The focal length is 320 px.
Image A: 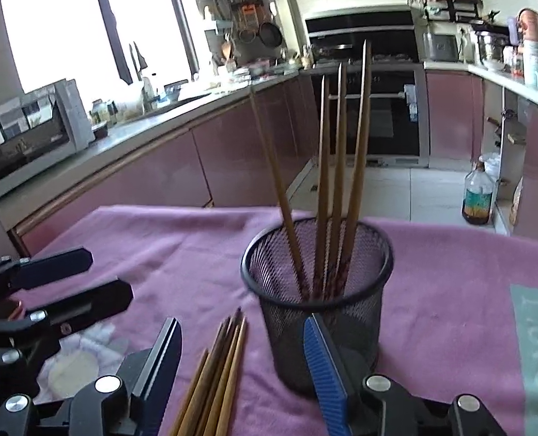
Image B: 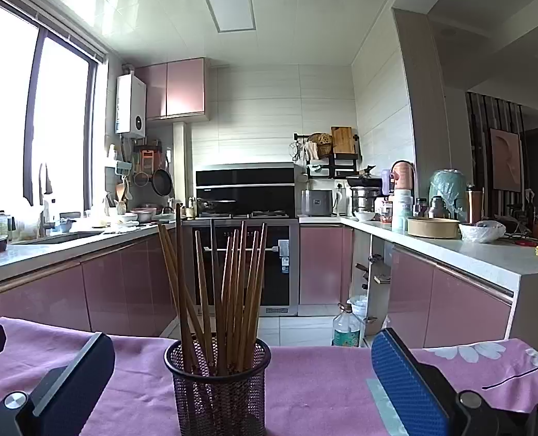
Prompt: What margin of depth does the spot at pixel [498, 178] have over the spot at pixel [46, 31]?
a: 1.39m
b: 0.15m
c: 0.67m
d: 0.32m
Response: a

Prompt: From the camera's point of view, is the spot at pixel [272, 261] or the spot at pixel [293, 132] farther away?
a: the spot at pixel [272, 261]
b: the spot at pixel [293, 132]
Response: b

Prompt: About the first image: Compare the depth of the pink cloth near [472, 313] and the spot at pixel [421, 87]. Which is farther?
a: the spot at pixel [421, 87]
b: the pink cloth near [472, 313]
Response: a

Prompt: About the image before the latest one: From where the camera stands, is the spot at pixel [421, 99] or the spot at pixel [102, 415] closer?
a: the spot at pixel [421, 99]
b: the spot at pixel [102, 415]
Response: b

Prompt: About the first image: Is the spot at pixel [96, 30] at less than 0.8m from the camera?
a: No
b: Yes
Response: a

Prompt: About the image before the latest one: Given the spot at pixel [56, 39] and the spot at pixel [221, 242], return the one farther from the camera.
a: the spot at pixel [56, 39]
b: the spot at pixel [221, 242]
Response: a

